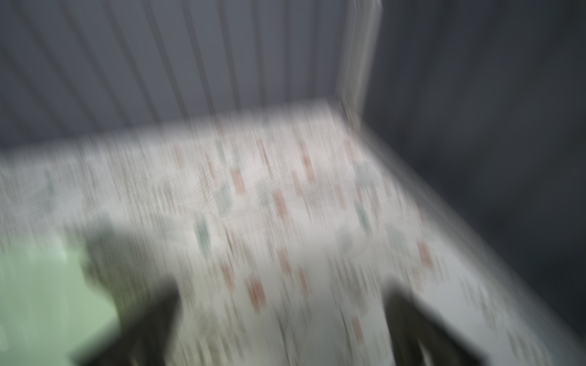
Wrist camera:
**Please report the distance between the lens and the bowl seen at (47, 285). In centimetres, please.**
about 15.8 centimeters

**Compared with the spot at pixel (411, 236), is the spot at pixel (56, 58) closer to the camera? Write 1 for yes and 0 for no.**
0

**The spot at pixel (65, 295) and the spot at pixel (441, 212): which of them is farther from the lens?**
the spot at pixel (441, 212)

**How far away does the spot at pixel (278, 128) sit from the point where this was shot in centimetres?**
about 39.8 centimeters

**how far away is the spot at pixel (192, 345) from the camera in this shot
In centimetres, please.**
about 16.6 centimeters

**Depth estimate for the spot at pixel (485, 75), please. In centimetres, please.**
about 22.6 centimeters

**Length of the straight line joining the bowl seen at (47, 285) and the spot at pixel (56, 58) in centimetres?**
about 36.8 centimeters

